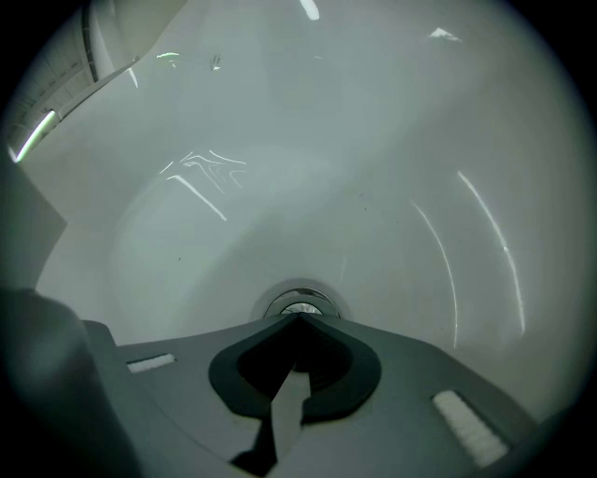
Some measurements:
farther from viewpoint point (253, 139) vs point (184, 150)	point (184, 150)
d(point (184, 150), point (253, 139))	27.6 centimeters
